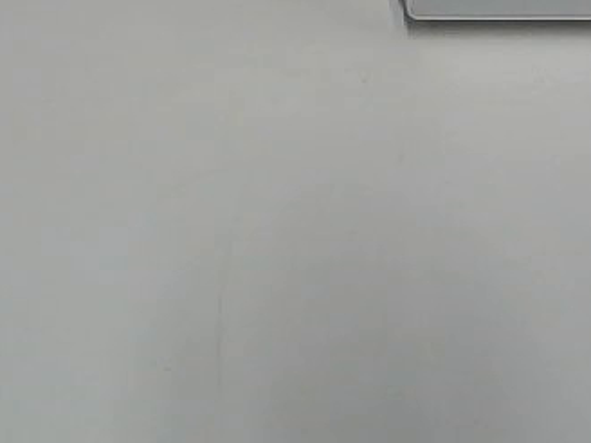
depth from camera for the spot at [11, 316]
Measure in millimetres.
416
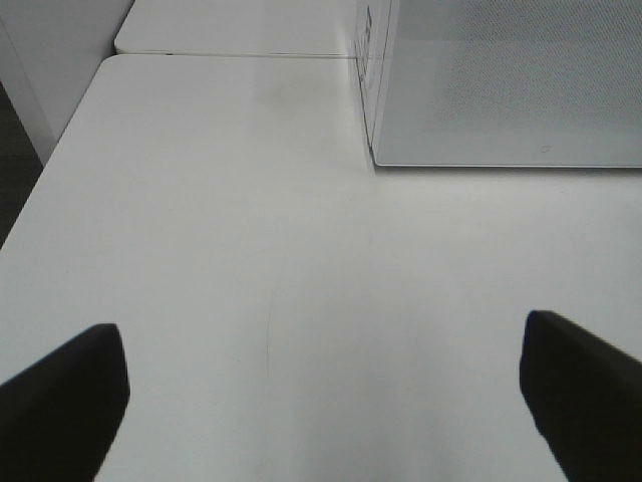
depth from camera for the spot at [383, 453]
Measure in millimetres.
346
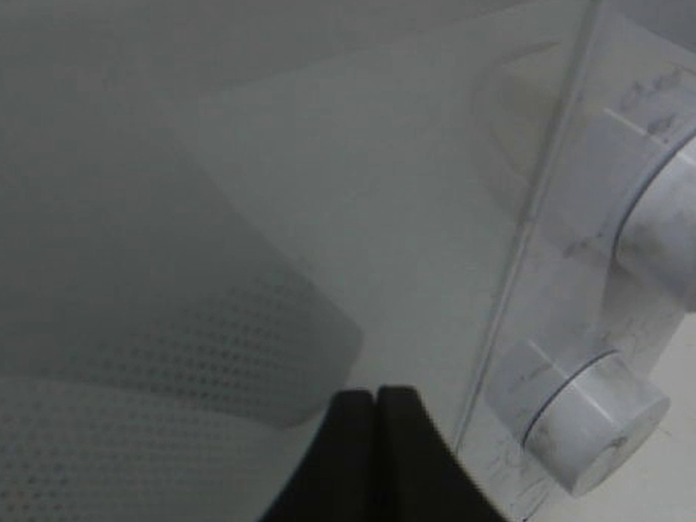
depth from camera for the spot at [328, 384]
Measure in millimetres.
133
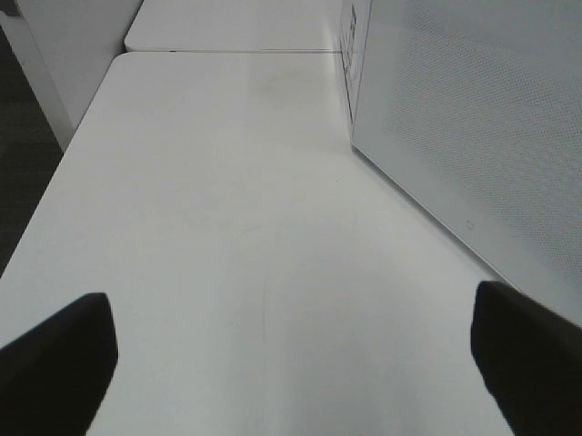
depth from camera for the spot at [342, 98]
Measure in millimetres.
625
